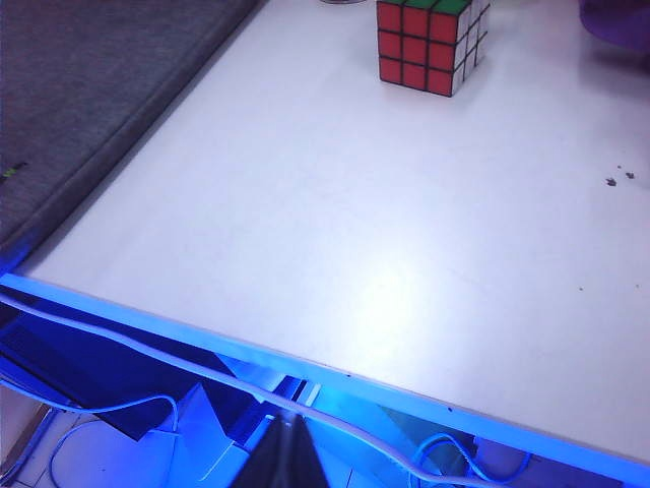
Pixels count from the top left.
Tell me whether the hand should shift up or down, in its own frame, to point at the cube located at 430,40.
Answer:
Up.
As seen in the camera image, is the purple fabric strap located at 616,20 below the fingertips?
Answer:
No.
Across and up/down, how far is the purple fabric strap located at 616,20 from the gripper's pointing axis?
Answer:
Right: 0.178 m and up: 0.050 m.
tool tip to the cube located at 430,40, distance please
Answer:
0.275 m.
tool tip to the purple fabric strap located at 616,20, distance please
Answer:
0.312 m.
